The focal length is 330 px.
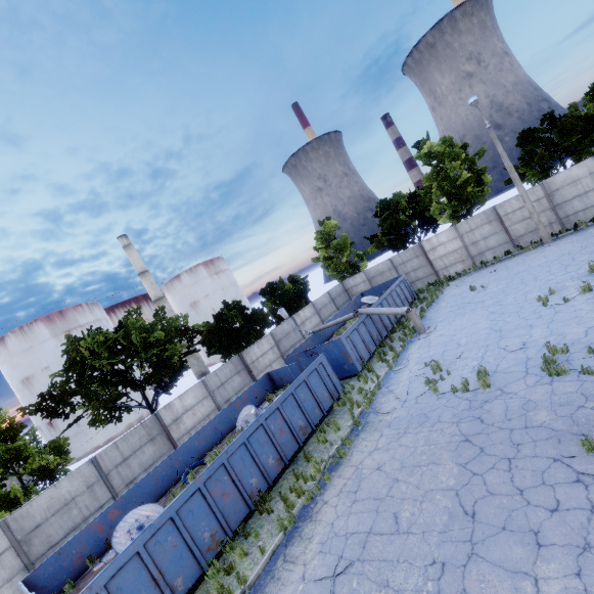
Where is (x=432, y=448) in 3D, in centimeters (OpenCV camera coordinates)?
(383, 426, 914)

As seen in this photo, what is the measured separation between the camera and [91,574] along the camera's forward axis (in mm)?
10184

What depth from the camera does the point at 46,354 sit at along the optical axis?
39.2m

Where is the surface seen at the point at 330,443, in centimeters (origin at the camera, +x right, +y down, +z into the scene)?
(126, 542, 1209)

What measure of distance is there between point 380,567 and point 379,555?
0.28m

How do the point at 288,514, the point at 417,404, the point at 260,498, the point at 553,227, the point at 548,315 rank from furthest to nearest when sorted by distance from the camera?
the point at 553,227, the point at 548,315, the point at 417,404, the point at 260,498, the point at 288,514

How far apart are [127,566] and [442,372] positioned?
37.9 ft

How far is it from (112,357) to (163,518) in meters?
12.2

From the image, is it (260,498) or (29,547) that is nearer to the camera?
(260,498)

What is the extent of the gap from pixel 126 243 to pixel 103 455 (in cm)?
4373

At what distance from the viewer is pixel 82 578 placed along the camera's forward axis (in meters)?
10.3

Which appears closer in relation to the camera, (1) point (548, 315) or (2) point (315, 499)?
(2) point (315, 499)

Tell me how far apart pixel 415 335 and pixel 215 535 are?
13.4 metres

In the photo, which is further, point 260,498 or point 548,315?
point 548,315

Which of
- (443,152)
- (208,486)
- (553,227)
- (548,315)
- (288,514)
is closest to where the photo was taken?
(288,514)

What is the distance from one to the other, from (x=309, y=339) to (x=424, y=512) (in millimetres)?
14723

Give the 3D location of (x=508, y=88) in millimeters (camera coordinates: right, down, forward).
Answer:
(50838, -49948, 77735)

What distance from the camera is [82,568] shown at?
10.6 m

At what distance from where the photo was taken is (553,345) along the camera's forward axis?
10101mm

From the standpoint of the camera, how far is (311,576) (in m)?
7.40

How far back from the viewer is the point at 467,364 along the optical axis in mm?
12397

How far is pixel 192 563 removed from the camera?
29.4 ft

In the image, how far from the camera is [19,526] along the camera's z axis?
1177cm
